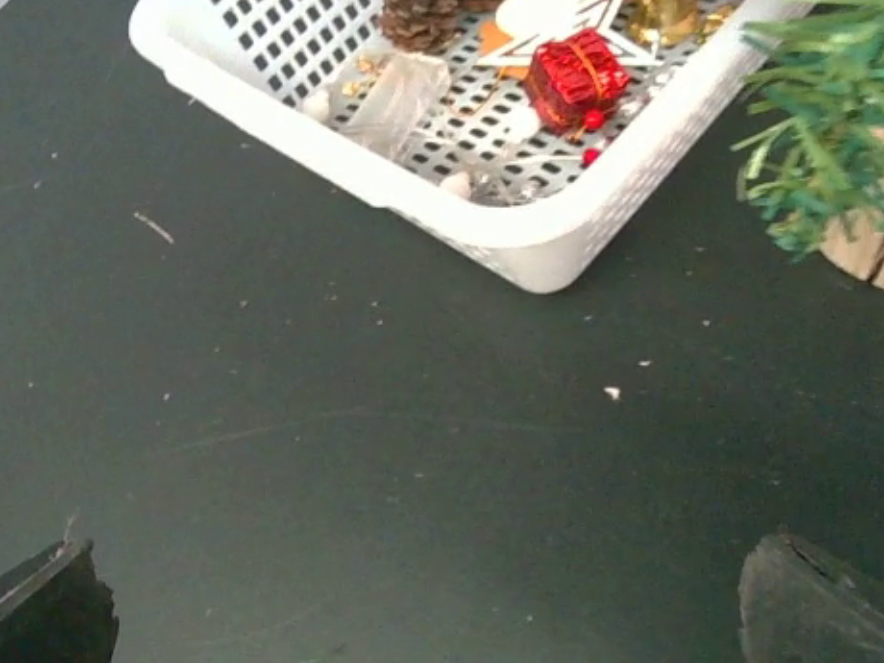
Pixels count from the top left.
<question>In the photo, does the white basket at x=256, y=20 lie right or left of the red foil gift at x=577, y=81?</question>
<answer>left</answer>
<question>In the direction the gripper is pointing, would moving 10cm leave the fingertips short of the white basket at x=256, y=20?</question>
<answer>yep</answer>
